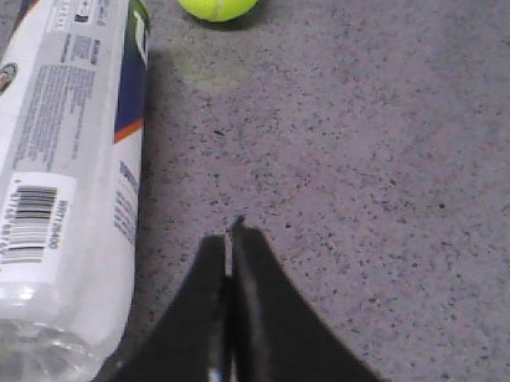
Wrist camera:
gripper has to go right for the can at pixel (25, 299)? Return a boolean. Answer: False
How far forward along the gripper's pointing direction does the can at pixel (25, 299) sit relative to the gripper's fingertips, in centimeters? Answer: It's 6.6 cm.
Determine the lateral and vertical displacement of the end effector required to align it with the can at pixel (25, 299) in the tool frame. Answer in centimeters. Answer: The gripper should go 6.7 cm to the left and 5.5 cm down.
